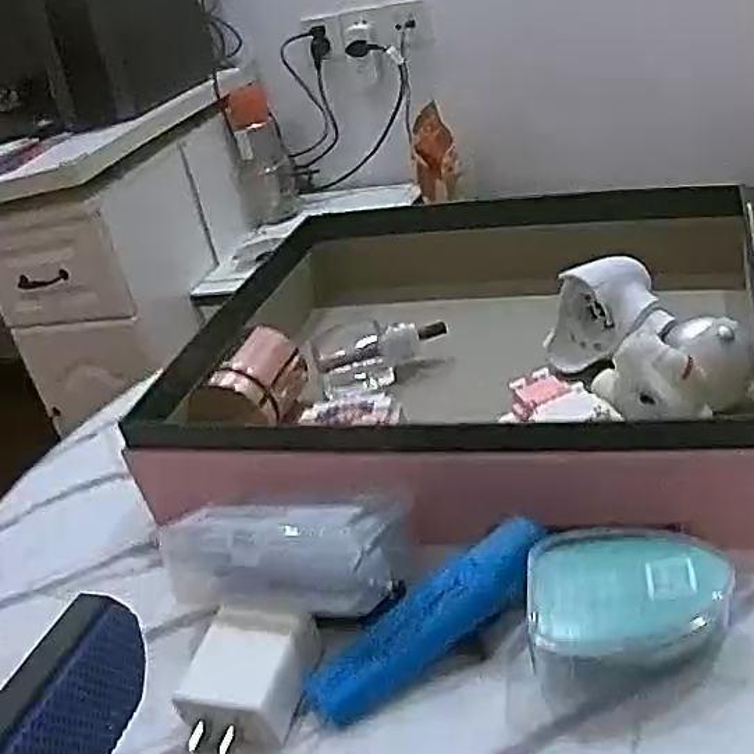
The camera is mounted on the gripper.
1. Which way must the camera pan, left or right, for the white charger plug to arrive at the middle of the frame?
Left.
2. After img = np.flipud(img), which side of the white charger plug is the blue bar on, right or left?
Right.
